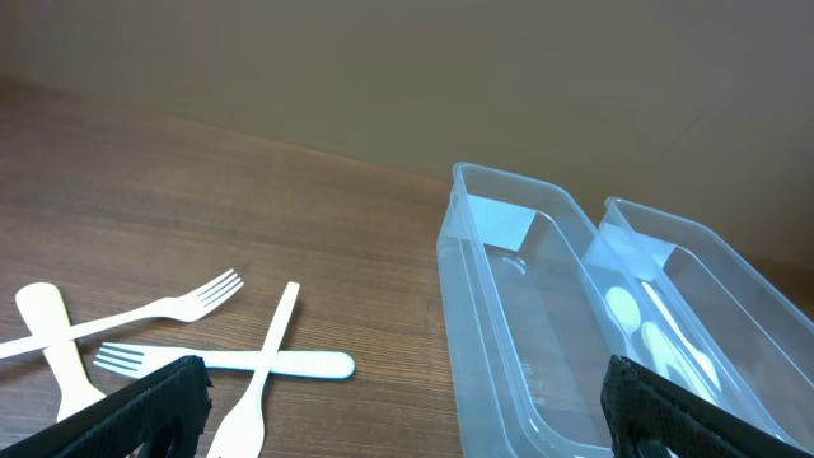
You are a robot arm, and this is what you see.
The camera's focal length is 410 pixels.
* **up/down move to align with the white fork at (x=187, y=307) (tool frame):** down 112 millimeters
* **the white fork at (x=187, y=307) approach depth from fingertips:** 175 millimeters
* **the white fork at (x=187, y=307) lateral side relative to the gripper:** left
